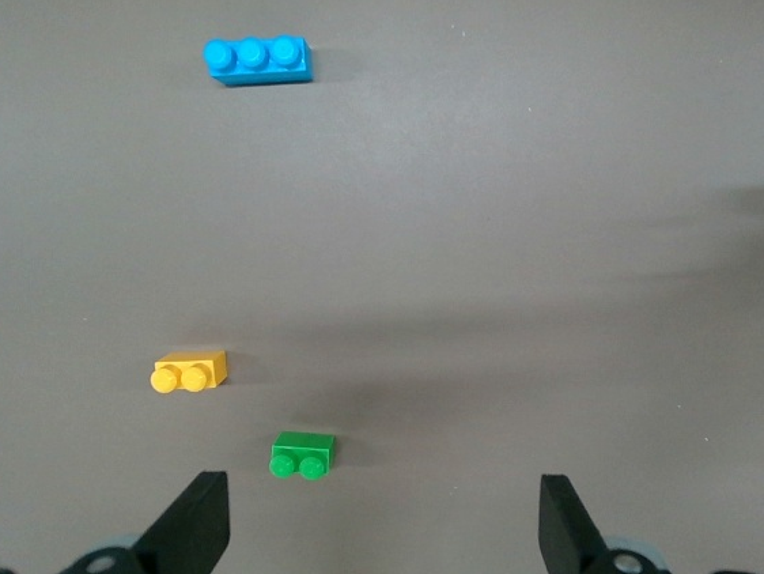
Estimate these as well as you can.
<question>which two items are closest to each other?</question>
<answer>The yellow and green bricks</answer>
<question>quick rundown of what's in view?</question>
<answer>Three toy building bricks, one blue, one yellow and one green, lie spread out on a plain grey surface. The tips of two black gripper fingers show at the bottom edge, and soft shadows fall across the right and middle.</answer>
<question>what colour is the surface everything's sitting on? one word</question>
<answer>Grey</answer>
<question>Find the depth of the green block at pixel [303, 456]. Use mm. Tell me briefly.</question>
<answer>570 millimetres or so.</answer>
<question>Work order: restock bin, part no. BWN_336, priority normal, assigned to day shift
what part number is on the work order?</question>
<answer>BWN_336</answer>
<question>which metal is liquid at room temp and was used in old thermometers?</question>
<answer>Mercury</answer>
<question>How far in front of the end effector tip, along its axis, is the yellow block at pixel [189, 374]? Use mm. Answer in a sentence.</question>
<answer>That'd be 377 millimetres.</answer>
